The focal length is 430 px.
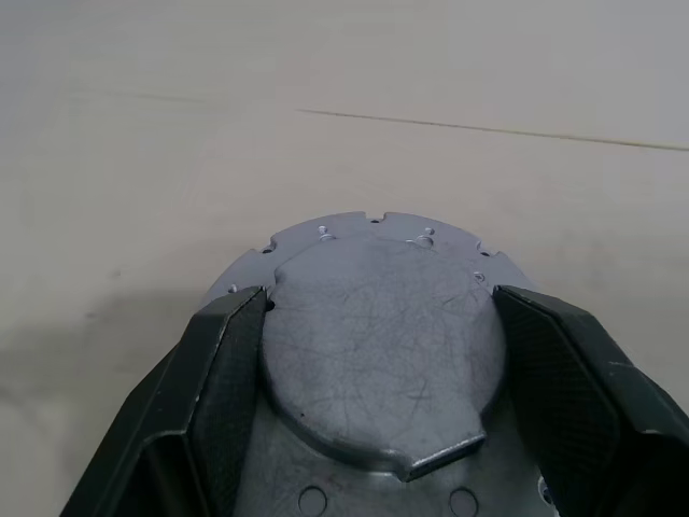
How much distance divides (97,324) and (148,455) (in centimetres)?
9.9

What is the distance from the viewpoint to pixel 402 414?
0.080m

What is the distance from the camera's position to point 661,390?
6.2cm

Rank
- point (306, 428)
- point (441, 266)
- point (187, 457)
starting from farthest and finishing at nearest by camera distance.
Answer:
point (441, 266)
point (306, 428)
point (187, 457)

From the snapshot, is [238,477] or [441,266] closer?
[238,477]

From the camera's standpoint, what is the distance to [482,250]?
0.390 feet

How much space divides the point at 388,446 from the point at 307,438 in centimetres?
1.5

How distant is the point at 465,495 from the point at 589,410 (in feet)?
0.089

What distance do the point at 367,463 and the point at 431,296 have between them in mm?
40

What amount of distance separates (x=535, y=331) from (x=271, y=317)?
5.5 cm

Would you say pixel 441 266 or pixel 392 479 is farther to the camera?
pixel 441 266

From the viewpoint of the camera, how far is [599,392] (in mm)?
62

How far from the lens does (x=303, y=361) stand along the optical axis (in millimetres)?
88

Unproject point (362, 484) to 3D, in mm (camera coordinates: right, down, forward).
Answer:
(3, 40, 76)

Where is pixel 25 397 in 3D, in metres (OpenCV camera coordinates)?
(-0.093, 0.040, 0.121)

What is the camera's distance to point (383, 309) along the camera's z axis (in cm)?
9.7

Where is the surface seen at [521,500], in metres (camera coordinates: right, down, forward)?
(0.031, 0.043, 0.076)

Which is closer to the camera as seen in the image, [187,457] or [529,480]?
[187,457]

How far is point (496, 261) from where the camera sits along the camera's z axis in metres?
0.117

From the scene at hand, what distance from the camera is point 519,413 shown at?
86 mm

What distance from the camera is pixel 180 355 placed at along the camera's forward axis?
0.069 meters

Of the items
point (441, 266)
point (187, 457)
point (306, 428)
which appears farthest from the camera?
point (441, 266)
